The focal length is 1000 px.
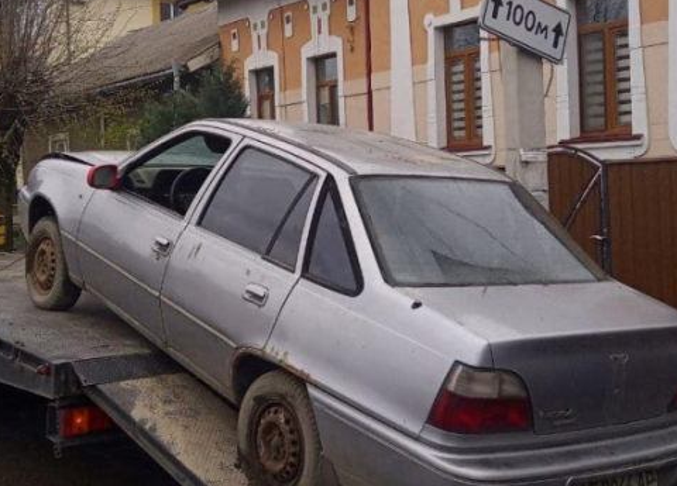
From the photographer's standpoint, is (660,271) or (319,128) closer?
(319,128)

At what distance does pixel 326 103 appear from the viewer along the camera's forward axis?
53.0ft

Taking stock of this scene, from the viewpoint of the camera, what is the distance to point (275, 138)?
4.89 metres

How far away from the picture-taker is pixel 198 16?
26019 millimetres

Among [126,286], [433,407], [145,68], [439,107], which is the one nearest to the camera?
[433,407]

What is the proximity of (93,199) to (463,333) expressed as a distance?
299 cm

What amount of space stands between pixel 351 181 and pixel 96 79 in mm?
15198

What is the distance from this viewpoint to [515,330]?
142 inches

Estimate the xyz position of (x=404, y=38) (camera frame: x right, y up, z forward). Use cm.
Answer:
(90, 282, 1399)

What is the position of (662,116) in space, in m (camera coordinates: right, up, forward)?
(3.33, 1.31, 10.64)

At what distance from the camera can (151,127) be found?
1506 centimetres

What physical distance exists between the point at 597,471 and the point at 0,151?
1576cm

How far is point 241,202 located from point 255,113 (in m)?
13.5

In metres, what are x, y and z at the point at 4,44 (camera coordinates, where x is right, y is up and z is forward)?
(-5.81, 3.47, 17.21)

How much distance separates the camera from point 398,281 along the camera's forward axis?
3936 millimetres

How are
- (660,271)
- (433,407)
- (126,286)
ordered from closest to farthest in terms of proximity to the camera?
(433,407) → (126,286) → (660,271)

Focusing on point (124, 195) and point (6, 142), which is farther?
point (6, 142)

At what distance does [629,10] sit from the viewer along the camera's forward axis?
10.9 meters

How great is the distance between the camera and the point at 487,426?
3536 millimetres

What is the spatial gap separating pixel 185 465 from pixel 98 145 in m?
16.6

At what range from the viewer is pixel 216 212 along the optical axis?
16.1ft

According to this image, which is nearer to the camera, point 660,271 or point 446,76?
point 660,271

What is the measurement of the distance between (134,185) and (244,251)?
4.49 feet
